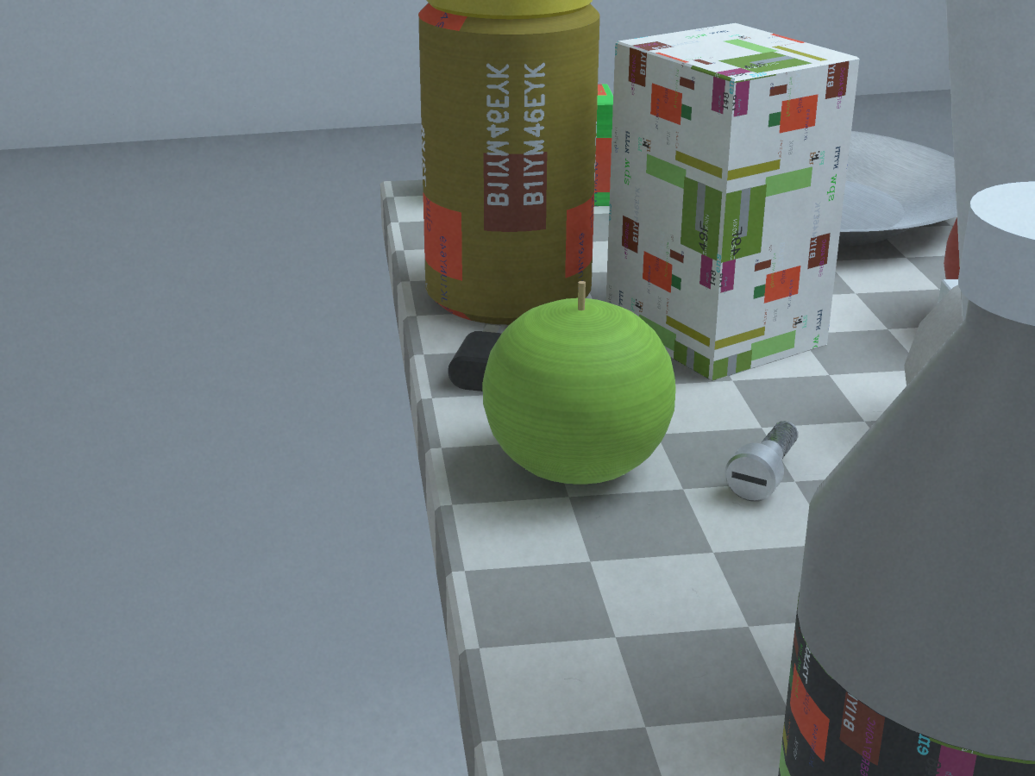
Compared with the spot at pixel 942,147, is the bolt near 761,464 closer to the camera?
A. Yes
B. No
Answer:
A
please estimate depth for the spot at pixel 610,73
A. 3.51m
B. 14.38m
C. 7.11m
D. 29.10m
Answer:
A
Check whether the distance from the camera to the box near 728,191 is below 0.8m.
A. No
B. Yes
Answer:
B
